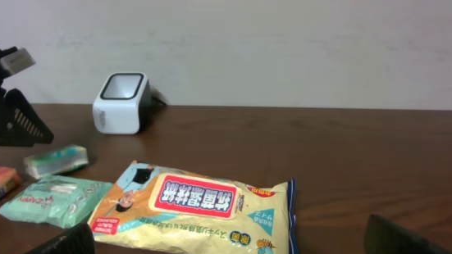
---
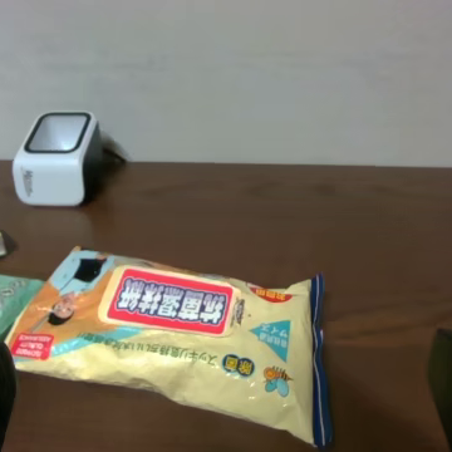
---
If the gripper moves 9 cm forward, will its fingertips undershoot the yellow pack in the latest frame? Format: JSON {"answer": true}
